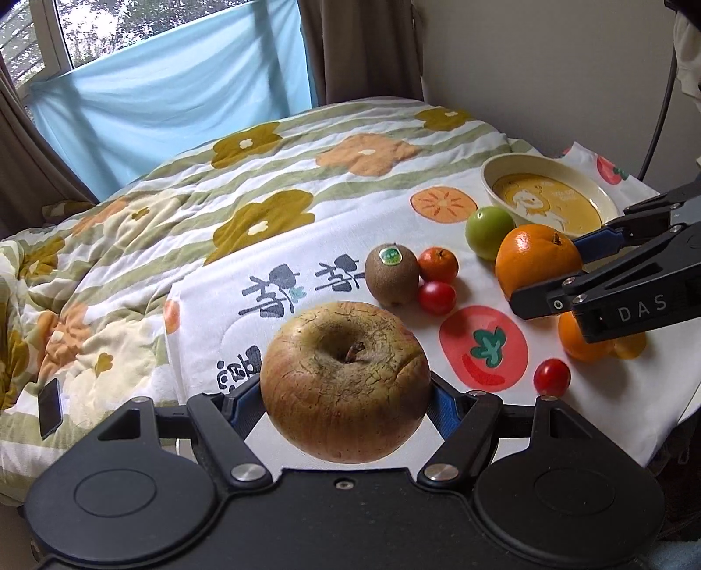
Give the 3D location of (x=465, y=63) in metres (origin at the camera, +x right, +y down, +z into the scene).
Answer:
(0.494, -0.980, 0.992)

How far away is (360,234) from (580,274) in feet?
0.868

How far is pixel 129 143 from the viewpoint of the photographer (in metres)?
1.123

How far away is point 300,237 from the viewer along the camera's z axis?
37.5 centimetres

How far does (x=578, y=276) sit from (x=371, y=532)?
5.37 inches

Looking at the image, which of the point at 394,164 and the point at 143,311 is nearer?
the point at 143,311

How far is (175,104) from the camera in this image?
3.666ft

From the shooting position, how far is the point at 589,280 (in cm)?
11.1

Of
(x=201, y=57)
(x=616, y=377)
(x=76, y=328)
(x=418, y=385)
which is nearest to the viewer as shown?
(x=418, y=385)

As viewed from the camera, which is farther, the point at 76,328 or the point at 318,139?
the point at 318,139

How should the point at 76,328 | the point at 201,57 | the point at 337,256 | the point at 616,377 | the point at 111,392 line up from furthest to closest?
the point at 201,57 → the point at 76,328 → the point at 111,392 → the point at 337,256 → the point at 616,377

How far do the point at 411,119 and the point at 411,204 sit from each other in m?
0.847

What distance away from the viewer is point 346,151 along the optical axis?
2.902 ft

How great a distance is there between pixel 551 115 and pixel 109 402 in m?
1.422

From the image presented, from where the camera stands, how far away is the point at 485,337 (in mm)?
259

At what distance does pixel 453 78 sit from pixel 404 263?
132.8 centimetres

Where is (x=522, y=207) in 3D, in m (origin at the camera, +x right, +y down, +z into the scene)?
(0.226, -0.123, 0.357)

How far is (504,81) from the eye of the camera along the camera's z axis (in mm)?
890

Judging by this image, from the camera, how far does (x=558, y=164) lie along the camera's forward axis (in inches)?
14.86

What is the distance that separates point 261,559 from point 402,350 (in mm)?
89

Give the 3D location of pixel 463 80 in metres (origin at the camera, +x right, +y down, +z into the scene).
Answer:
(0.500, -0.936, 1.065)

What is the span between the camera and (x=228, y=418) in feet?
0.315
